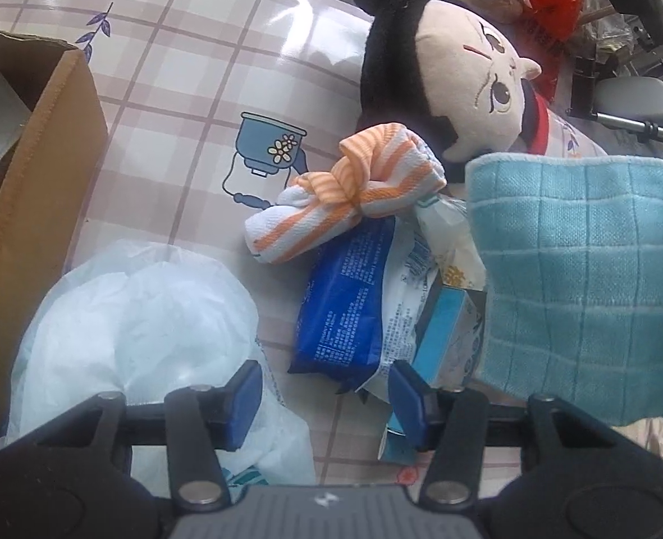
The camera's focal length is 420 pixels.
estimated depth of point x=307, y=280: 31cm.
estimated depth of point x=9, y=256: 16cm.
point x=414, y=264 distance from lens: 29cm.
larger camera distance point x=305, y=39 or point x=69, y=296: Point x=305, y=39.
